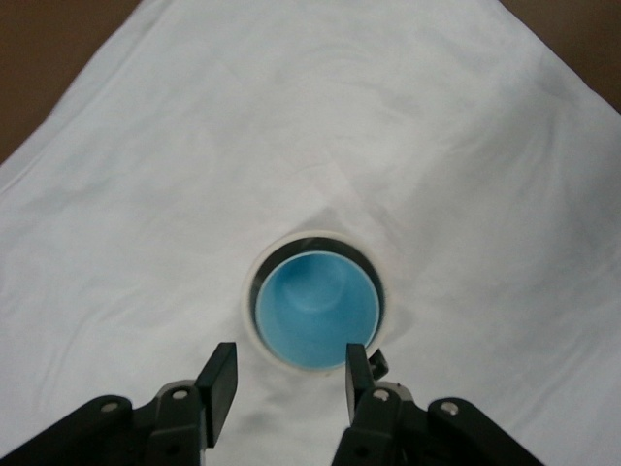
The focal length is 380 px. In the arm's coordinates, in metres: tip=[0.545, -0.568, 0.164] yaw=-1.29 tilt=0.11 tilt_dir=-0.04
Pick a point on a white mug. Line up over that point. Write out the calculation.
White mug: at (255, 312)
Where the gripper would land: (294, 326)
Offset right in the picture ≈ -0.023 m
Offset up in the picture ≈ 0.018 m
Picture right, in the arm's axes = (cos(yaw), sin(yaw)) = (cos(-1.29), sin(-1.29)) = (0.277, -0.961)
Picture up, in the arm's axes = (-sin(yaw), cos(yaw)) = (0.961, 0.277)
Move = offset right * picture right + offset up * picture up = -0.023 * (0.277, -0.961) + 0.018 * (0.961, 0.277) = (0.011, 0.027) m
Target = tip + move = (0.545, -0.568) + (0.011, 0.027) = (0.556, -0.541) m
Distance to move = sqrt(0.011^2 + 0.027^2) = 0.029 m
Lined up before the move (within 0.02 m)? 0.029 >= 0.02, so no
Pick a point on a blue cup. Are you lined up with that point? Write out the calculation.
Blue cup: at (318, 312)
Where the gripper would land: (294, 326)
Offset right in the picture ≈ 0.018 m
Offset up in the picture ≈ 0.006 m
Picture right, in the arm's axes = (cos(yaw), sin(yaw)) = (cos(-1.29), sin(-1.29)) = (0.277, -0.961)
Picture up, in the arm's axes = (-sin(yaw), cos(yaw)) = (0.961, 0.277)
Move = offset right * picture right + offset up * picture up = 0.018 * (0.277, -0.961) + 0.006 * (0.961, 0.277) = (0.011, -0.016) m
Target = tip + move = (0.545, -0.568) + (0.011, -0.016) = (0.556, -0.584) m
Distance to move = sqrt(0.011^2 + (-0.016)^2) = 0.019 m
Lined up (within 0.02 m)? 0.019 < 0.02, so yes
